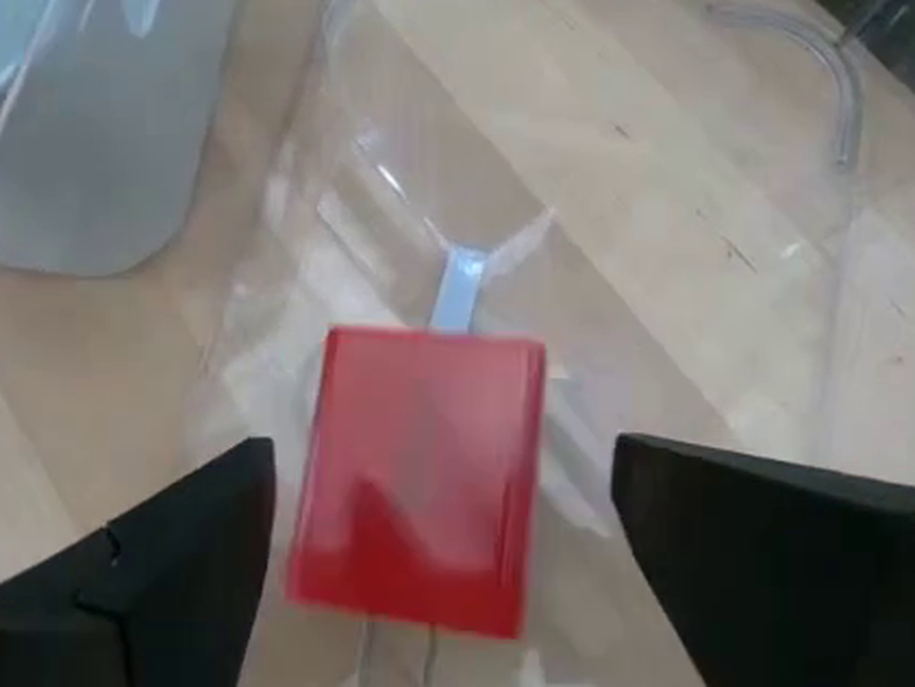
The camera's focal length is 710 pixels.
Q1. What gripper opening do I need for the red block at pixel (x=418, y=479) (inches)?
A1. Around 1.8 inches.

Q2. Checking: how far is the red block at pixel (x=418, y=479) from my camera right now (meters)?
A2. Around 0.137 meters.

